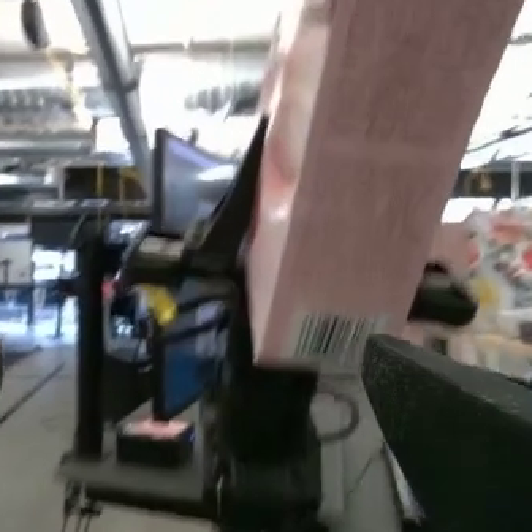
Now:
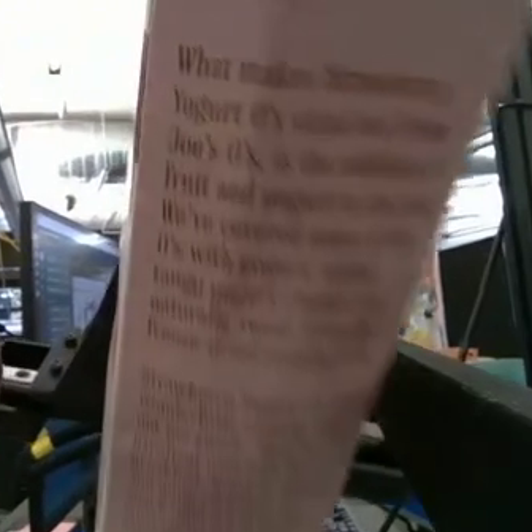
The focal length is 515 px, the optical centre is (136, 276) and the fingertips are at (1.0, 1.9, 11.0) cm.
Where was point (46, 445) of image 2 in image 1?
[171, 310]
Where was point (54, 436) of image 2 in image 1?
[181, 304]
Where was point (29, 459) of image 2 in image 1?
[154, 325]
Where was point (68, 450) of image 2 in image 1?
[193, 322]
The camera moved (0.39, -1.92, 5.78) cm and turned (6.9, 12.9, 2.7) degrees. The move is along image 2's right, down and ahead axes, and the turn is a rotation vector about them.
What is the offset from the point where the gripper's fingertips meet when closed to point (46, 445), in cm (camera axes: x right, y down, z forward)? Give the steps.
Same point in image 1: (171, 310)
Lens distortion: small
Without the rotation = (171, 310) rotated by (-6.9, -12.9, -2.7) degrees = (57, 375)
Shift in y = 375 - 445 = -70 px
Pixels from centre = 375 - 276 = 99 px
Depth = (focal length * move down - pixels from centre * move ahead) / shift = (515 * (-1.92) - 99 * 5.78) / (-70) = (-988.8 - 572.22) / (-70) = -1561.02 / (-70) = 22.3 cm
Right of the camera = (x - centre x) * depth / focal length = (46 - 136) * 22.3 / 515 = -3.9 cm
Down from the camera = (y - centre y) * depth / focal length = (445 - 276) * 22.3 / 515 = 7.3 cm
Offset = (right, down, depth) - fingertips = (-3.9, 7.3, 22.3) - (1.0, 1.9, 11.0) = (-4.9, 5.4, 11.3) cm
Between the fingers? no
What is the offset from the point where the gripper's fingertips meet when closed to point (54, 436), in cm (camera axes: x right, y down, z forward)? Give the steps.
Same point in image 1: (181, 304)
Lens distortion: small
Without the rotation = (181, 304) rotated by (-6.9, -12.9, -2.7) degrees = (67, 368)
Shift in y = 368 - 436 = -68 px
Pixels from centre = 368 - 276 = 92 px
Depth = (focal length * move down - pixels from centre * move ahead) / shift = (515 * (-1.92) - 92 * 5.78) / (-68) = (-988.8 - 531.76) / (-68) = -1520.56 / (-68) = 22.4 cm
Right of the camera = (x - centre x) * depth / focal length = (54 - 136) * 22.4 / 515 = -3.6 cm
Down from the camera = (y - centre y) * depth / focal length = (436 - 276) * 22.4 / 515 = 7.0 cm
Offset = (right, down, depth) - fingertips = (-3.6, 7.0, 22.4) - (1.0, 1.9, 11.0) = (-4.6, 5.1, 11.4) cm
Between the fingers? no
